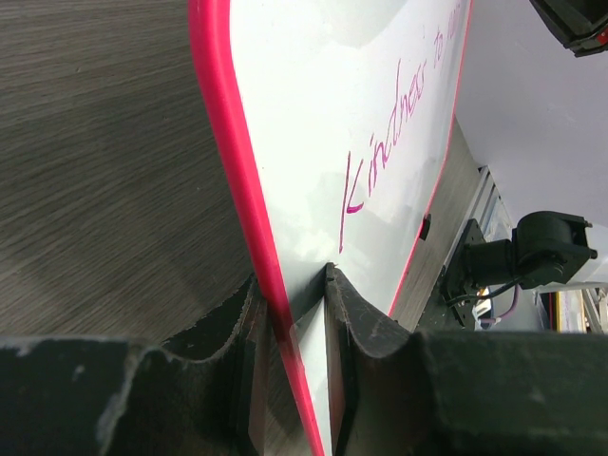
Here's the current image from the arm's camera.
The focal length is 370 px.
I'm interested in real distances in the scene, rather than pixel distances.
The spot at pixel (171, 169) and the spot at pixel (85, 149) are 5.1 centimeters apart.
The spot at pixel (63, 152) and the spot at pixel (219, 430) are 19.1 centimeters apart.
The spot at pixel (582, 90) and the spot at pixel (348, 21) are 68.8 centimeters apart.
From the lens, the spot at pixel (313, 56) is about 10.9 centimeters away.
